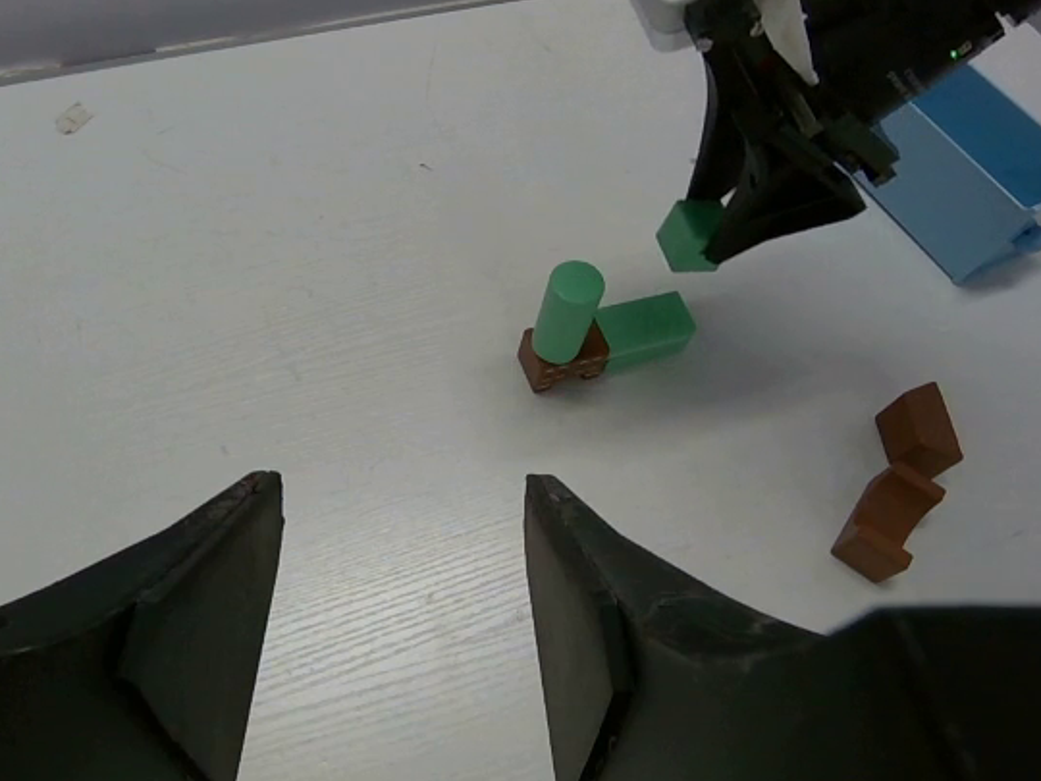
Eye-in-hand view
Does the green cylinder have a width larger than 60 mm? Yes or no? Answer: no
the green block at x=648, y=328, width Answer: Maybe 38 mm.
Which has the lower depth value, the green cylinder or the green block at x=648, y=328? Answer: Looks like the green cylinder.
